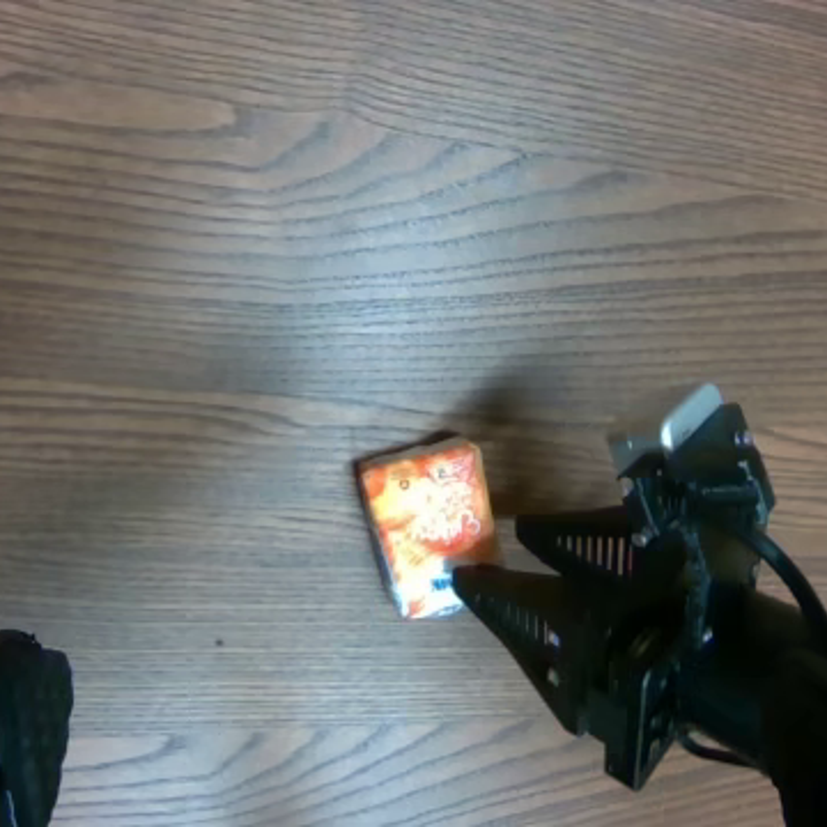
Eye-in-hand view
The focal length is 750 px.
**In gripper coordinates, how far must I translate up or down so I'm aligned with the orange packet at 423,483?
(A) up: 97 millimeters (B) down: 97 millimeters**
(B)

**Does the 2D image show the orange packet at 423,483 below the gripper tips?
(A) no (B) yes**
(A)

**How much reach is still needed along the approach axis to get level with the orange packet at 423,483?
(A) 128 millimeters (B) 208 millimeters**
(B)

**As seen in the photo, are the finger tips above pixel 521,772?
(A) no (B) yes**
(B)

